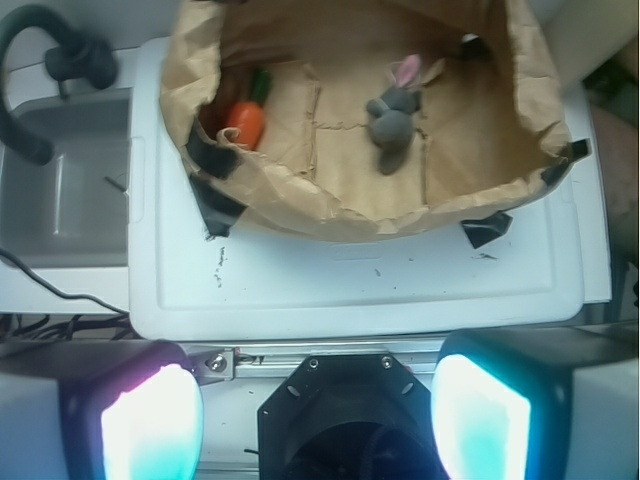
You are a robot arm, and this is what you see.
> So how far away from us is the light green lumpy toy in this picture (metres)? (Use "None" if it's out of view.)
None
